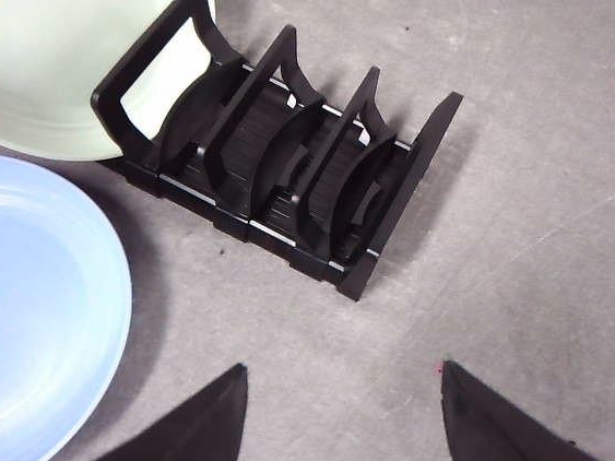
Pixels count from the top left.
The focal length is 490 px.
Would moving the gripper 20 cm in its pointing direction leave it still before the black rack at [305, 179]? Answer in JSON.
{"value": false}
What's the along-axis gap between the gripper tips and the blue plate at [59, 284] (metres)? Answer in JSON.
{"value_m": 0.165}
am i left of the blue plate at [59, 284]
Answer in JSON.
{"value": false}
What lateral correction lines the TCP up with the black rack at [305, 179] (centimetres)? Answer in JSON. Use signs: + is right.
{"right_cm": -2.1}
